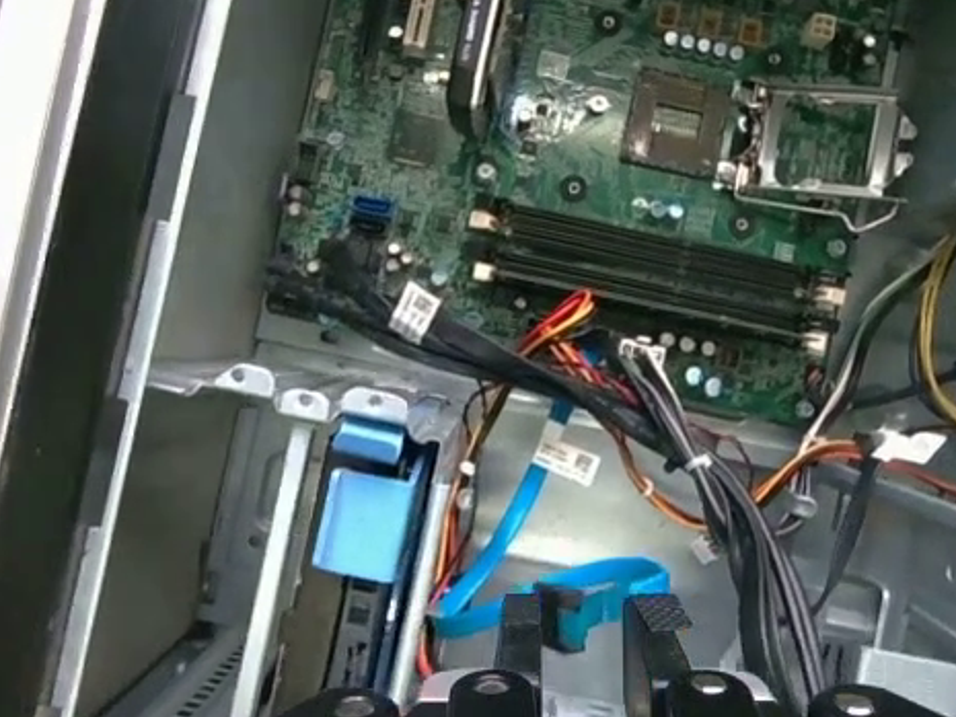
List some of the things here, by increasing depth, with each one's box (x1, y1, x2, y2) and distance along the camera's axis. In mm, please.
- blue plastic bracket: [312, 417, 426, 583], 209 mm
- black cable bundle: [621, 353, 824, 707], 266 mm
- blue flat cable: [438, 401, 572, 616], 284 mm
- black cable bundle: [269, 240, 670, 456], 297 mm

